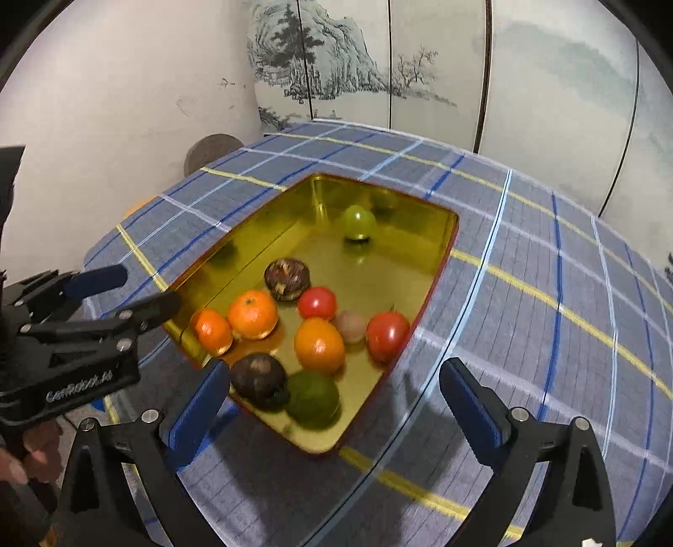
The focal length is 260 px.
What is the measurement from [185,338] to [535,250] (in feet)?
1.32

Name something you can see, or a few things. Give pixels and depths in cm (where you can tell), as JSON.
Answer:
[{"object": "gold tin tray", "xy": [437, 269]}, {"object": "small brown fruit", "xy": [349, 326], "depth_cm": 18.3}, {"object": "dark green fruit", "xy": [311, 398], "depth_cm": 14.1}]

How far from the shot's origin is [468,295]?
0.22 m

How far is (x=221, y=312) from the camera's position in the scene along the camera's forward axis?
22.4 centimetres

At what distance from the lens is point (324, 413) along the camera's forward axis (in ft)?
0.46

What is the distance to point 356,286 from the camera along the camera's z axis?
0.23 meters

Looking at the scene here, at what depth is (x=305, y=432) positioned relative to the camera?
0.510 ft

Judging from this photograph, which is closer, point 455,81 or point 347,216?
point 347,216

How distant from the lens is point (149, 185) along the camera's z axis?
3.935ft

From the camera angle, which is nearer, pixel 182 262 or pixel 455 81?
pixel 182 262

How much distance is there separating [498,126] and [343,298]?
0.80m

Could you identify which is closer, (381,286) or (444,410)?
(444,410)

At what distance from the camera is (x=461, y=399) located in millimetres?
84

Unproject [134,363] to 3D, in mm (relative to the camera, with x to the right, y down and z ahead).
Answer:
(-84, 33, 81)

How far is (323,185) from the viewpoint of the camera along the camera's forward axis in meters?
0.29

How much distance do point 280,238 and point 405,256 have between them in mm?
138

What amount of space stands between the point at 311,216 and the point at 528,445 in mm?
302

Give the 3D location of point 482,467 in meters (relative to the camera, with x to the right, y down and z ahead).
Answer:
(0.102, 0.125, 0.124)
